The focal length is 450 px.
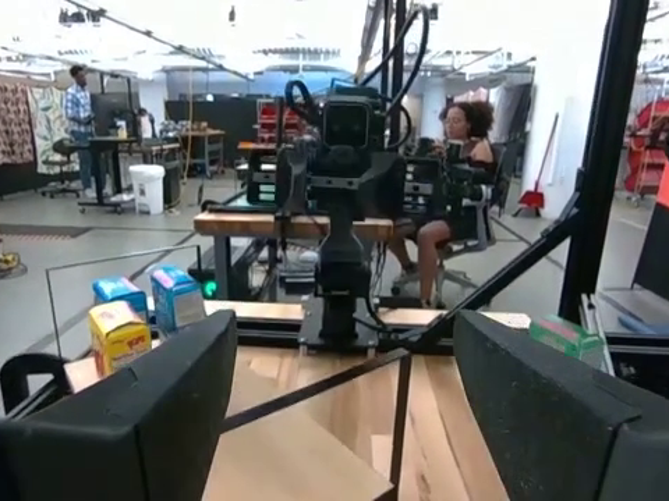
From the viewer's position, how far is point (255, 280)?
2400 mm

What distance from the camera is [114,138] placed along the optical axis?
4.754 m

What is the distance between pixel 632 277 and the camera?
3568 millimetres

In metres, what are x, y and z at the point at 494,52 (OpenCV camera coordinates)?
(1.662, -2.081, 4.811)

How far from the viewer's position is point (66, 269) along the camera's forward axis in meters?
3.430

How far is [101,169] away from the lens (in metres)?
4.861

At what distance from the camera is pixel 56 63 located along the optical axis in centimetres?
474.8

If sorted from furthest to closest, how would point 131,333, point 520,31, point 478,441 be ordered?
point 520,31 → point 478,441 → point 131,333

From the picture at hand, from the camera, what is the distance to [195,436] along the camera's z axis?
7.7 centimetres

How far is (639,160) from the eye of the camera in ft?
16.680

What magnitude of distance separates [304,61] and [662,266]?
151.59 inches

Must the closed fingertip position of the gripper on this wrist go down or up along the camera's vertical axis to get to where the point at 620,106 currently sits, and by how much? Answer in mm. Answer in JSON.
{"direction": "up", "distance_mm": 214}

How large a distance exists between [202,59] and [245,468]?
17.175ft

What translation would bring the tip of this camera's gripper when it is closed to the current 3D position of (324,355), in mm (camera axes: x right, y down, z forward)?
(-22, 147, 606)

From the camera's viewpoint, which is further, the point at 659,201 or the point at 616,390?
the point at 659,201

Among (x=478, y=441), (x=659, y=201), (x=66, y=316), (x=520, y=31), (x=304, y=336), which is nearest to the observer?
(x=478, y=441)

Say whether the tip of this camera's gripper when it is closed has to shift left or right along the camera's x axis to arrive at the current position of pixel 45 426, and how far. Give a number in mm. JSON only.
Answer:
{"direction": "left", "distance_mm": 31}

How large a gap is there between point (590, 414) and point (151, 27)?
5666 millimetres

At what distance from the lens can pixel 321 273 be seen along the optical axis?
0.700m

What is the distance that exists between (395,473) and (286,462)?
102 mm

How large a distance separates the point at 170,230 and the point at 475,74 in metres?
3.589

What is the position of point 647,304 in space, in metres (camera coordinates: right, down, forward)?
(2.117, 0.365, 3.150)

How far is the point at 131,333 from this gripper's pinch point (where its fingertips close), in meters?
0.367

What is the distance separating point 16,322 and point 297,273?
5.563 ft

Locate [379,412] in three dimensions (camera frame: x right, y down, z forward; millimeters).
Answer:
(57, 208, 580)

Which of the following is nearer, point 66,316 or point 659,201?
point 66,316

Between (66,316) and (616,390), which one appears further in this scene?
(66,316)
